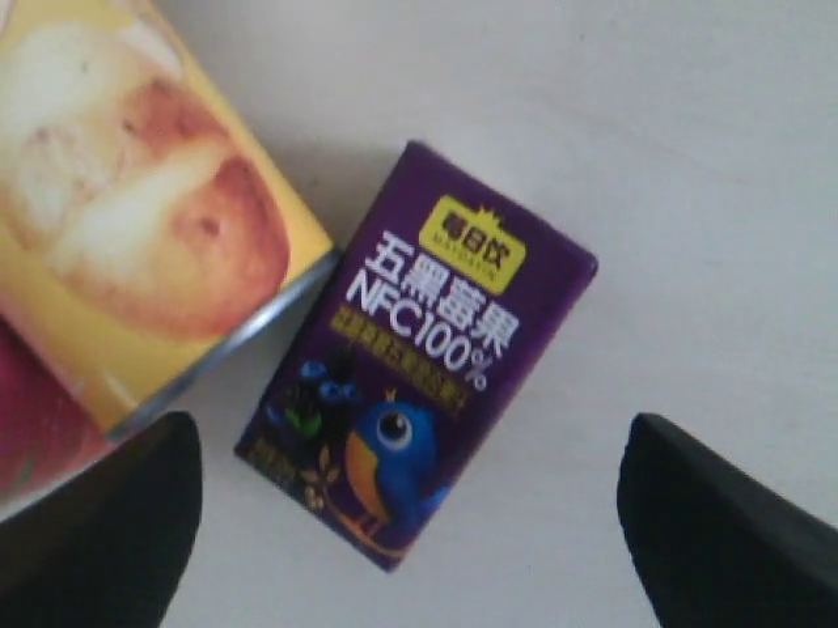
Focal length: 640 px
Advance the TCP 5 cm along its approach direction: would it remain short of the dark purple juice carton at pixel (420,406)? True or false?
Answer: false
